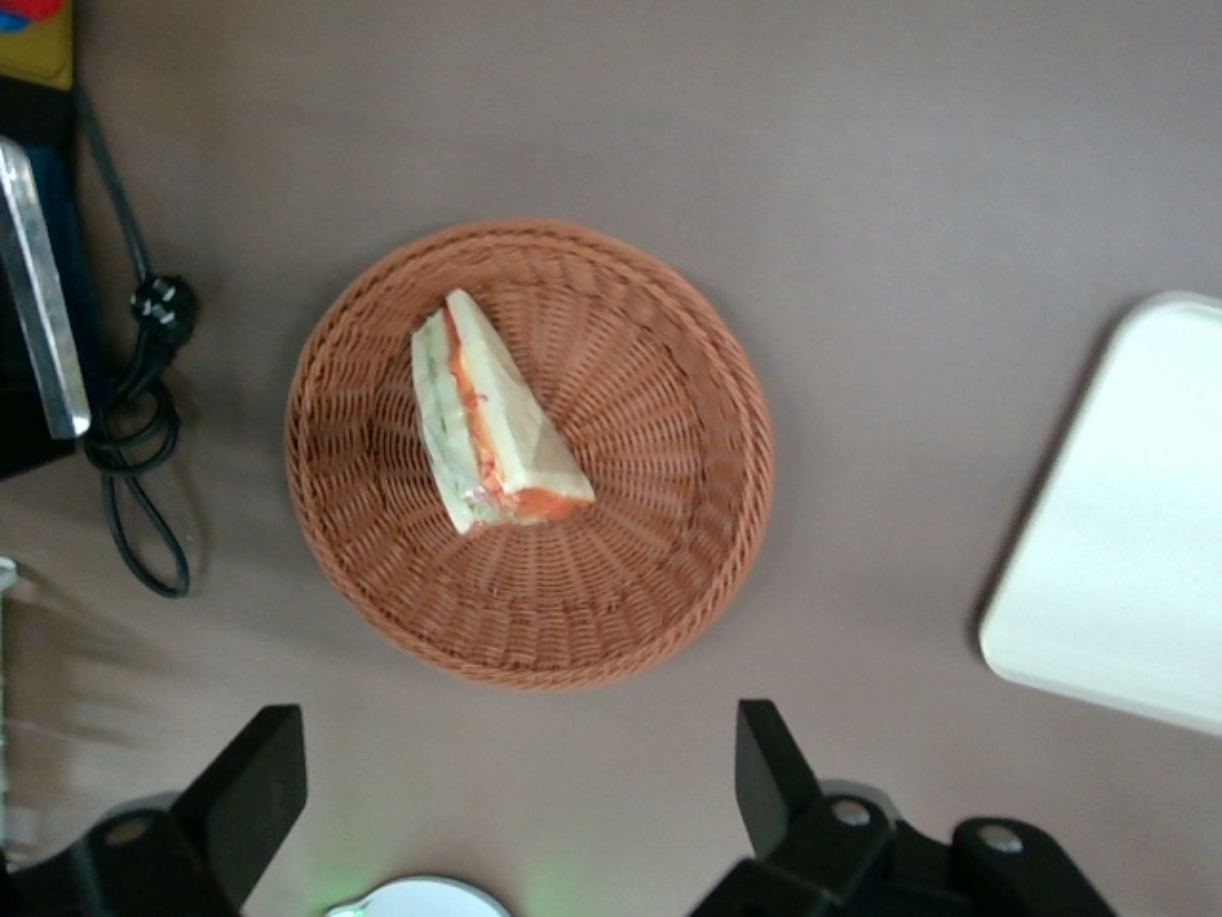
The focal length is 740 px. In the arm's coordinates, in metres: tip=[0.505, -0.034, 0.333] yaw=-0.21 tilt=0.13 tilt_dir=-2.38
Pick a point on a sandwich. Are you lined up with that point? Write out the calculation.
Sandwich: pixel (503, 467)
Where the gripper would land: (629, 418)
Offset right in the picture ≈ -0.059 m
Offset up in the picture ≈ -0.005 m
Picture right, in the arm's axes = (cos(yaw), sin(yaw)) = (cos(-0.21), sin(-0.21)) = (0.978, -0.208)
Picture up, in the arm's axes = (-sin(yaw), cos(yaw)) = (0.208, 0.978)
Move = offset right × picture right + offset up × picture up = -0.059 × (0.978, -0.208) + (-0.005) × (0.208, 0.978) = (-0.059, 0.007) m
New position = tip + move = (0.505, -0.034) + (-0.059, 0.007) = (0.446, -0.027) m
Distance to move = √((-0.059)² + 0.007²) = 0.059 m
Lined up (within 0.02 m)? 0.059 ≥ 0.02, so no
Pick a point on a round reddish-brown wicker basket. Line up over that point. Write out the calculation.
Round reddish-brown wicker basket: pixel (575, 602)
Where the gripper would land: (629, 418)
Offset right in the picture ≈ -0.039 m
Offset up in the picture ≈ -0.133 m
Picture right, in the arm's axes = (cos(yaw), sin(yaw)) = (cos(-0.21), sin(-0.21)) = (0.978, -0.208)
Picture up, in the arm's axes = (-sin(yaw), cos(yaw)) = (0.208, 0.978)
Move = offset right × picture right + offset up × picture up = -0.039 × (0.978, -0.208) + (-0.133) × (0.208, 0.978) = (-0.066, -0.122) m
New position = tip + move = (0.505, -0.034) + (-0.066, -0.122) = (0.439, -0.156) m
Distance to move = √((-0.066)² + (-0.122)²) = 0.139 m
Lined up already (within 0.02 m)? 0.139 ≥ 0.02, so no
